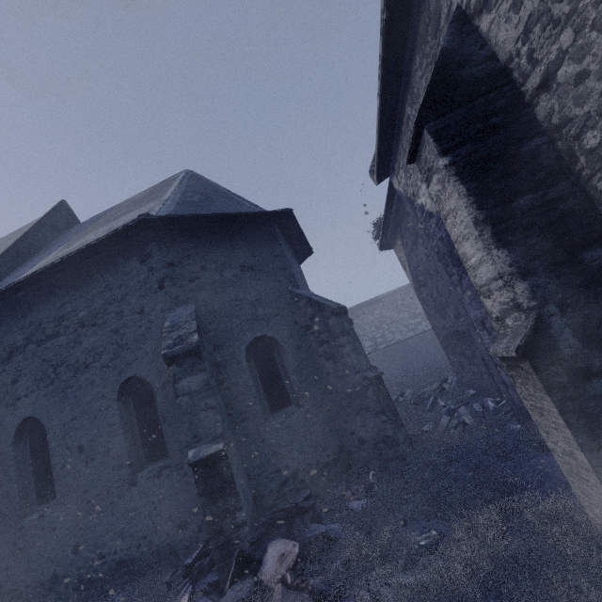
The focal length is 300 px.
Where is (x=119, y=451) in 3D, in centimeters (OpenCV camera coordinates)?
(-390, 325, 648)

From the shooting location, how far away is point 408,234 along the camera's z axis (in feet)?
35.4

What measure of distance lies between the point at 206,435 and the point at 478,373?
8.85 meters

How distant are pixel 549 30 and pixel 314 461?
24.7ft

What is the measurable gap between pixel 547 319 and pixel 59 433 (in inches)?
363

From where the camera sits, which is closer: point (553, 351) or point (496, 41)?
point (553, 351)

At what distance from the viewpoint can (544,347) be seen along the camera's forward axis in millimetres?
2680

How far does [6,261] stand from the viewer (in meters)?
9.83

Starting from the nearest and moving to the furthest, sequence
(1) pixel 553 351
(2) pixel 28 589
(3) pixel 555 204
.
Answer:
(1) pixel 553 351, (3) pixel 555 204, (2) pixel 28 589

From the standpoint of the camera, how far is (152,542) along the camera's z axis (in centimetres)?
599

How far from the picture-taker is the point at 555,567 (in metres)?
2.59

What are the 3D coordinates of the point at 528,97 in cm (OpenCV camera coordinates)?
(227, -203, 300)

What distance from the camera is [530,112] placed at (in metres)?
3.02

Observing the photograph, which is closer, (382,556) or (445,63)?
(445,63)

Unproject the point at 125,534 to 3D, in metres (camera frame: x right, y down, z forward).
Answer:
(-3.57, 4.76, 6.13)

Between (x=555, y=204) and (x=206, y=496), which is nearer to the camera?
(x=555, y=204)

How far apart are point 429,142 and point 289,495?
6.77 m

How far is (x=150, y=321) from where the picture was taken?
6.89m

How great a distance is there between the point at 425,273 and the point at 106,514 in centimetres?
1102

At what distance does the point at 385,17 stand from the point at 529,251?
12.6 ft

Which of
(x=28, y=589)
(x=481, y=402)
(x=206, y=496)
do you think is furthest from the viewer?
(x=481, y=402)

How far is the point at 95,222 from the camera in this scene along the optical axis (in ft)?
36.1

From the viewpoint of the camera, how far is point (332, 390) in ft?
24.7
